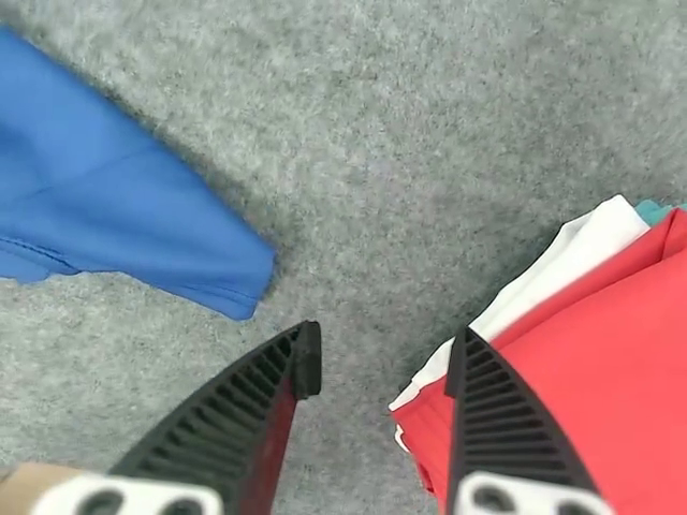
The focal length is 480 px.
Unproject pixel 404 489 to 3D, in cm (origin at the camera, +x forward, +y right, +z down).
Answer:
(29.3, 3.0, 14.0)

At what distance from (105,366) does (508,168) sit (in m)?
0.240

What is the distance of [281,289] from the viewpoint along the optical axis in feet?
0.859

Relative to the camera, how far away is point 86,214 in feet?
0.718

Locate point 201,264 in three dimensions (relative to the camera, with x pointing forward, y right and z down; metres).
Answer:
(0.231, -0.073, 0.003)

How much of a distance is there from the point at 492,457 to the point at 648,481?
0.582 feet

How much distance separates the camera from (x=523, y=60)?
0.255m

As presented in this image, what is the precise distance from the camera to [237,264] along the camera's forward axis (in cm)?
23.5

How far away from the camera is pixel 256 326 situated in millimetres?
264

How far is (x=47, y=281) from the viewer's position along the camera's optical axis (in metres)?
0.246

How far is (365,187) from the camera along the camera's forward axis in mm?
257

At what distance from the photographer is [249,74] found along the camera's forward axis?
0.239m

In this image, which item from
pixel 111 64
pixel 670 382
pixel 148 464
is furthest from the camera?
pixel 111 64

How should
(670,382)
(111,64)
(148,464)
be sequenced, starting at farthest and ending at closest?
(111,64) → (670,382) → (148,464)

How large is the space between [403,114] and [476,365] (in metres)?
0.170

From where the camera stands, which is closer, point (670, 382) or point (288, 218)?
point (670, 382)

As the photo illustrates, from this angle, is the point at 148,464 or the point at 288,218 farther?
the point at 288,218

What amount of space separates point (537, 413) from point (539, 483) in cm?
1.8

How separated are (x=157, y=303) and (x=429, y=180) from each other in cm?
15.8

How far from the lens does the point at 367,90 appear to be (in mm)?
248

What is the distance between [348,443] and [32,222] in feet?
0.651

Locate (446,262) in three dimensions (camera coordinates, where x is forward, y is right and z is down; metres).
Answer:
(0.271, 0.052, 0.002)

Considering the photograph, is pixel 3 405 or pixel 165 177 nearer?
pixel 165 177
